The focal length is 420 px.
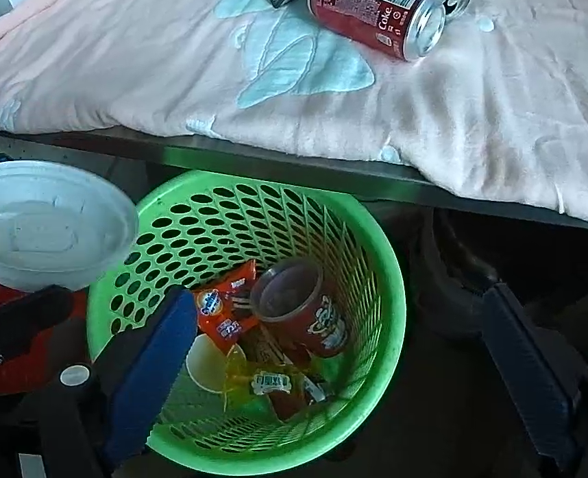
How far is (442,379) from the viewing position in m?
0.898

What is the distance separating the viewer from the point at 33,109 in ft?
1.139

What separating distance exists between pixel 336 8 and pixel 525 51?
184 millimetres

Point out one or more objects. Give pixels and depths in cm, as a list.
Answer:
- red cup (303, 308): 43.9 cm

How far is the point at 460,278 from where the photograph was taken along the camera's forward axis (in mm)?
647

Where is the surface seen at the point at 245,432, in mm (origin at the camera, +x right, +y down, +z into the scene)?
(-53, 201, 403)

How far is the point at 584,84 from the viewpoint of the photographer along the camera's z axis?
29.5cm

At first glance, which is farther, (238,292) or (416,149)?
(238,292)

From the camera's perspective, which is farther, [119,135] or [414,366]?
[414,366]

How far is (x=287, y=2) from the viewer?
38.4cm

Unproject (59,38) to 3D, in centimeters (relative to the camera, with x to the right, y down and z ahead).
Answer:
(-29.6, -22.9, 41.6)

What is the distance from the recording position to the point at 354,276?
0.406 m

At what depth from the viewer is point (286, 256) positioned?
1.648 feet

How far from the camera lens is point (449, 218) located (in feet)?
2.136

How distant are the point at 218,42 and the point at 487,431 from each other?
3.056ft

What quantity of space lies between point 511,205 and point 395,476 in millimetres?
794

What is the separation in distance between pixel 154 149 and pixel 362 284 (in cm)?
22.4

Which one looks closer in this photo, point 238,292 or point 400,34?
point 400,34
